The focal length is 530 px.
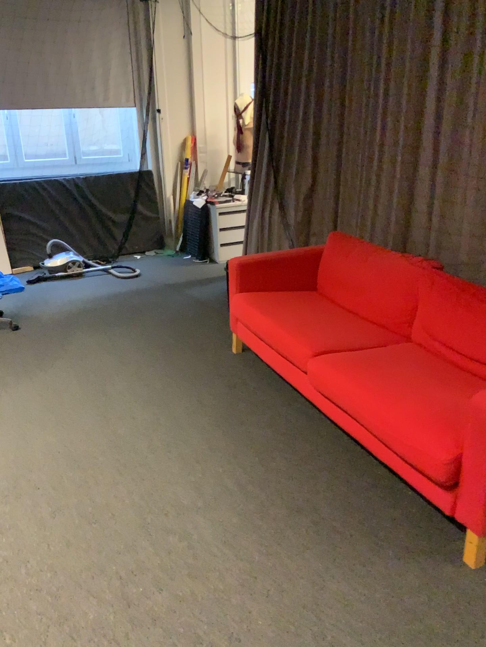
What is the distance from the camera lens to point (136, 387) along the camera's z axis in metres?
3.10

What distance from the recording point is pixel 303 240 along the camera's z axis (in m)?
4.31

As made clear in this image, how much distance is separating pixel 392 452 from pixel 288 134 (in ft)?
9.49

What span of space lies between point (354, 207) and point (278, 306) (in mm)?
1135

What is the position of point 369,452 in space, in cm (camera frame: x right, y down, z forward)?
(55, 59, 230)

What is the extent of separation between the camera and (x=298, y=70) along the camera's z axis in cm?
402

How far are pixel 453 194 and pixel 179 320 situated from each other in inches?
82.2

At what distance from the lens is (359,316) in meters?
3.06

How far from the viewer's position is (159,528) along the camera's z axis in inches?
80.4

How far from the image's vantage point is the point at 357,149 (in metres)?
3.65

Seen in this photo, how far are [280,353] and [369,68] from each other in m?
1.98

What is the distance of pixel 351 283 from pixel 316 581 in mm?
1772

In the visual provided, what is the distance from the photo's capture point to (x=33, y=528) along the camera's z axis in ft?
6.76

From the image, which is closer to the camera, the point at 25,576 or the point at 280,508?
the point at 25,576

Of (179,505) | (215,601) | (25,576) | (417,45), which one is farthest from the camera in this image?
(417,45)

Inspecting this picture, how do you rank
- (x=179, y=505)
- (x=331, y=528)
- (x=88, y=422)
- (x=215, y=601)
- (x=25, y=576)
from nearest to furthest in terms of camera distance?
(x=215, y=601) → (x=25, y=576) → (x=331, y=528) → (x=179, y=505) → (x=88, y=422)

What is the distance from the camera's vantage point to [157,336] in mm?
3795

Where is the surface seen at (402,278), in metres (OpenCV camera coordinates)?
(0.85, -0.20, 2.82)

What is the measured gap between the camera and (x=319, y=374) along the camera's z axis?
7.98ft

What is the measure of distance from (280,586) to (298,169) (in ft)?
10.4

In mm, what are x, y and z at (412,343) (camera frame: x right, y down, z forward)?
(863, 138, 2701)

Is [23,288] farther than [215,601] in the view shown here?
Yes

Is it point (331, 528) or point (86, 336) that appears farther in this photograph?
point (86, 336)
